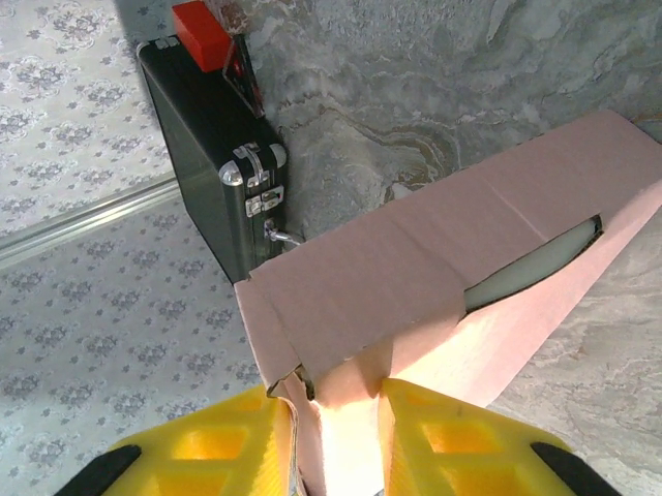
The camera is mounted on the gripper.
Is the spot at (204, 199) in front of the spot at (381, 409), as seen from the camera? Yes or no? no
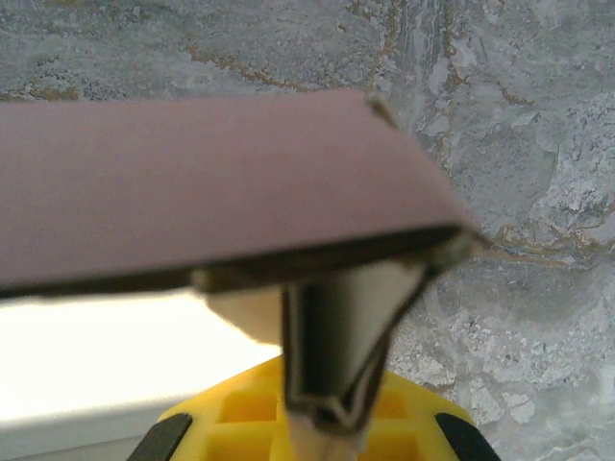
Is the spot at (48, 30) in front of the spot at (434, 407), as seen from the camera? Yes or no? no
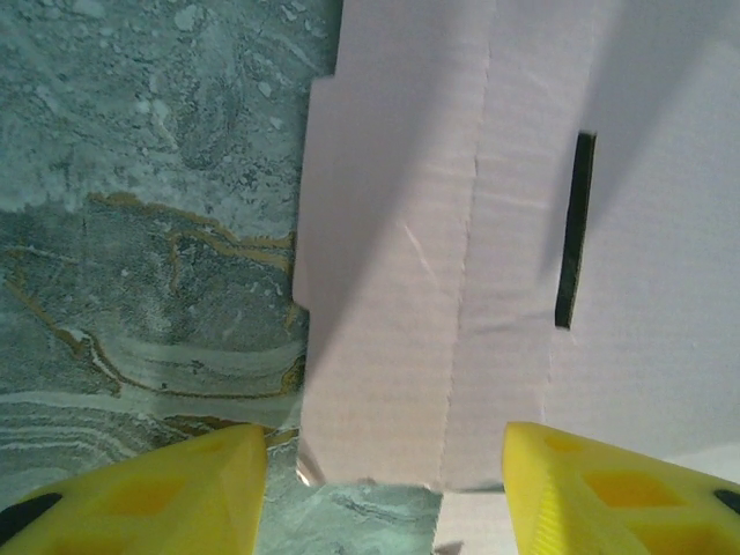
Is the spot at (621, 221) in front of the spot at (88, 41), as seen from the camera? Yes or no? no
